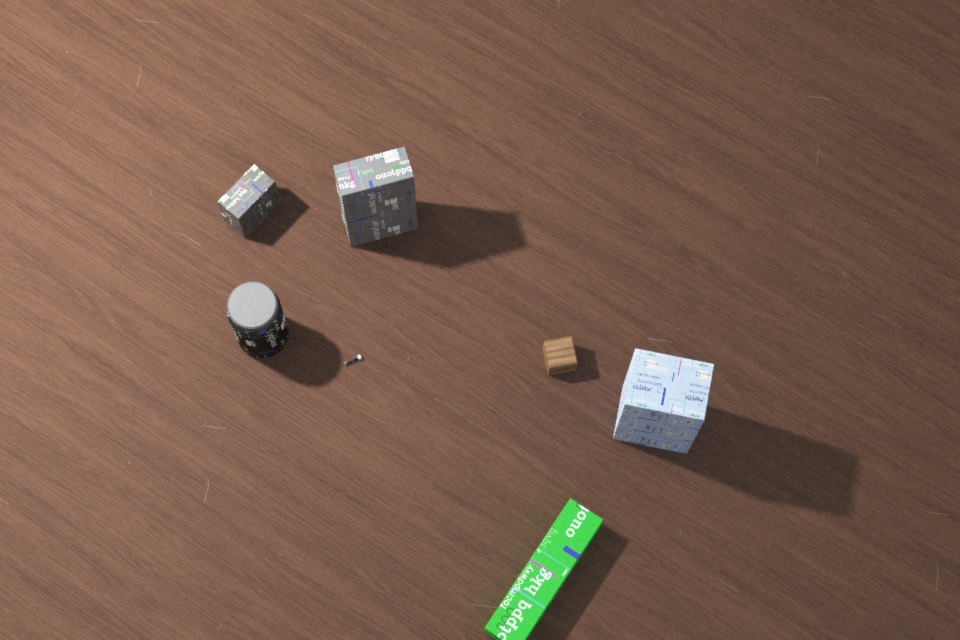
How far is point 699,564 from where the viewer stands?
6.849 ft

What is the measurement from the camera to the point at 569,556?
2051 millimetres

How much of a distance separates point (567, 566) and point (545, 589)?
1.45 inches

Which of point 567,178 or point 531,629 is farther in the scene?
point 567,178

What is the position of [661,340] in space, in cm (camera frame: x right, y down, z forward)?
(22.2, 2.5, 216.9)

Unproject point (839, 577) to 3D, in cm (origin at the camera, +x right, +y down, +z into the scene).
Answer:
(42.2, 30.2, 208.5)

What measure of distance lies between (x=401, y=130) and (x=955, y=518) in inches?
32.63

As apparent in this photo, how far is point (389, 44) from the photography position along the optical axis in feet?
7.492

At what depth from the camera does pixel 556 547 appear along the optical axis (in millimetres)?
2054

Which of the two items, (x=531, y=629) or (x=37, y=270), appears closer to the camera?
(x=531, y=629)

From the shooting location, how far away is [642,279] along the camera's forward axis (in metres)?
2.192

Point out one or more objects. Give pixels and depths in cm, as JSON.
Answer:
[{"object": "box", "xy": [663, 401], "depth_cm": 197.4}]

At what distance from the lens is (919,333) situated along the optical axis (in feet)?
7.135

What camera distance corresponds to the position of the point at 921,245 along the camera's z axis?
220.9 cm

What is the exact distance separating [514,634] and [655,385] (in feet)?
1.078

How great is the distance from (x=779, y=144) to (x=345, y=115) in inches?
21.70

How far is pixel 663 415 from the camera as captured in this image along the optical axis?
1984 mm
